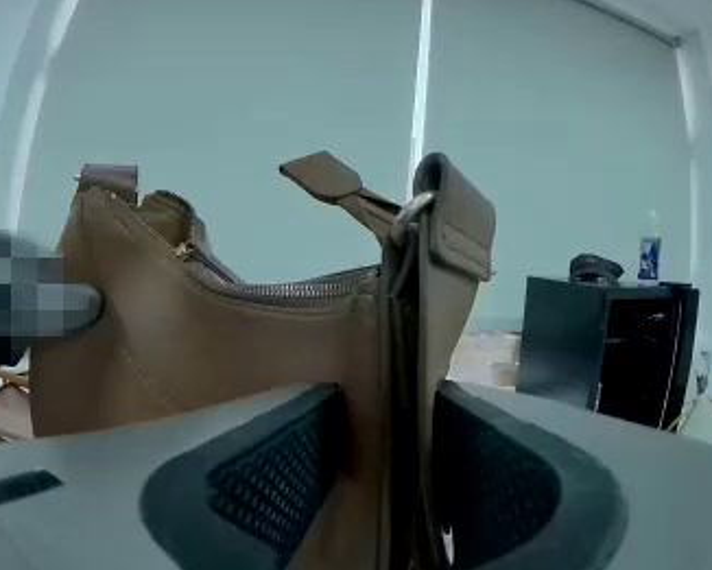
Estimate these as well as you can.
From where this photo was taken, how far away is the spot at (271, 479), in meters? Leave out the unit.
0.08
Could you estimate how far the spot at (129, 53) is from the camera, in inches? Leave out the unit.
42
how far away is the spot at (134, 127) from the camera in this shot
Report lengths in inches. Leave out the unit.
44
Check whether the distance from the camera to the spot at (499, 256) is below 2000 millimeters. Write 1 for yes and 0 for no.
1
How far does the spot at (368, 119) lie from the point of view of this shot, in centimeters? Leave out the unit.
119
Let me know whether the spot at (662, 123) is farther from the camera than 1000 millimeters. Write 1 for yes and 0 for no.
1
